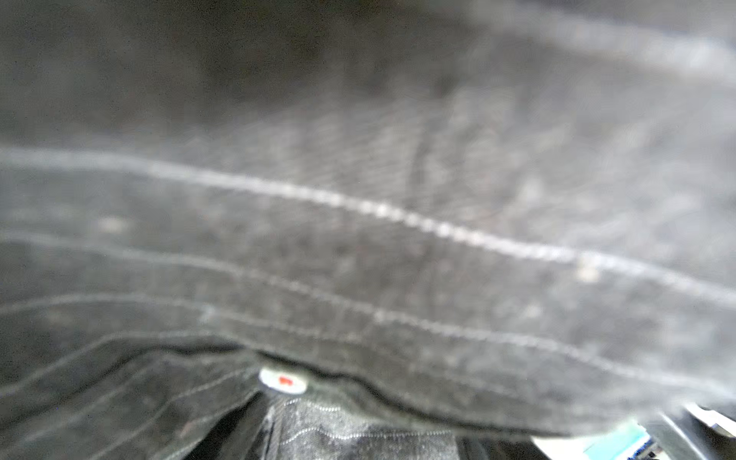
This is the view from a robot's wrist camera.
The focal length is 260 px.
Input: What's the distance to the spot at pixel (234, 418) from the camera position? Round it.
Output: Looks like 0.07 m.
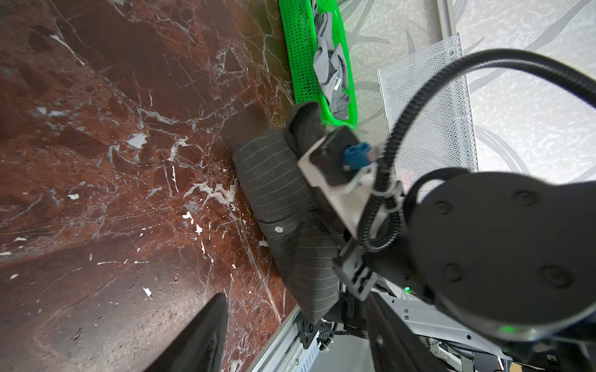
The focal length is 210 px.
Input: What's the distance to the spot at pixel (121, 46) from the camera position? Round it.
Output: Looks like 0.24 m.
